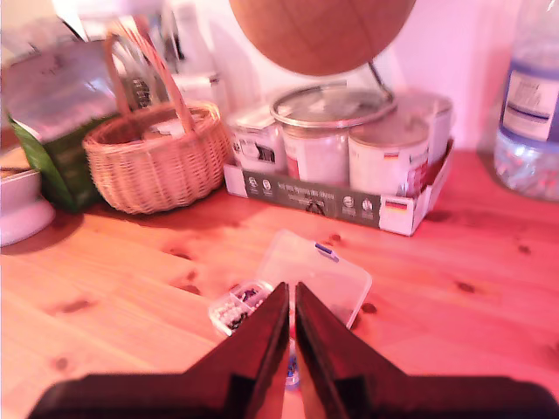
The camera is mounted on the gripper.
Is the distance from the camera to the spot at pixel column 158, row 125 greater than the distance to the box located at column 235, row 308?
yes
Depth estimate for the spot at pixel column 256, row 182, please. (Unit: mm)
590
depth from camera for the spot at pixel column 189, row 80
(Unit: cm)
80
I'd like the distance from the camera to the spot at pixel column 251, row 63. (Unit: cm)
81
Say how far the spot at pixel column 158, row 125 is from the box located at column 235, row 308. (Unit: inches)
16
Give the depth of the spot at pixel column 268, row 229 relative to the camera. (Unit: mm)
541
